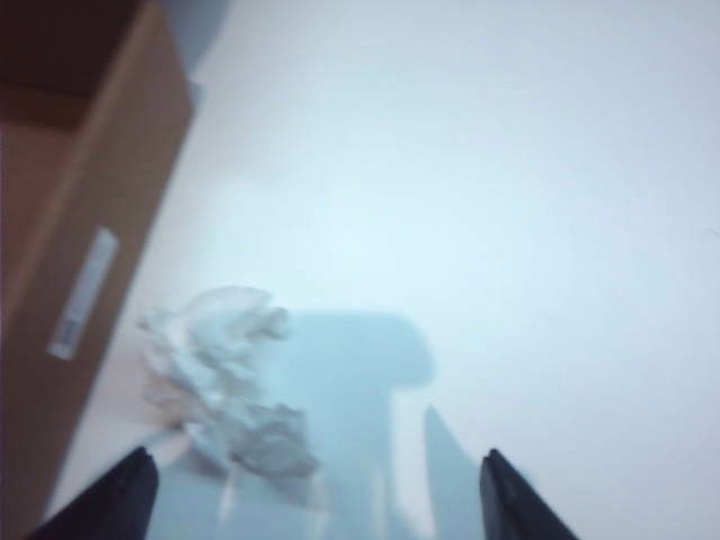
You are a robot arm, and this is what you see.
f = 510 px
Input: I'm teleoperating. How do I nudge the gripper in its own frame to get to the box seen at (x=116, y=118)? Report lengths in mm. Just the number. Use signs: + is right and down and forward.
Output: [-72, -37, 100]
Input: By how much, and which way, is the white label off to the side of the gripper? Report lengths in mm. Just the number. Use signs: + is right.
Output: -81
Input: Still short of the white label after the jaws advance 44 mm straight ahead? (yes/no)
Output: Yes
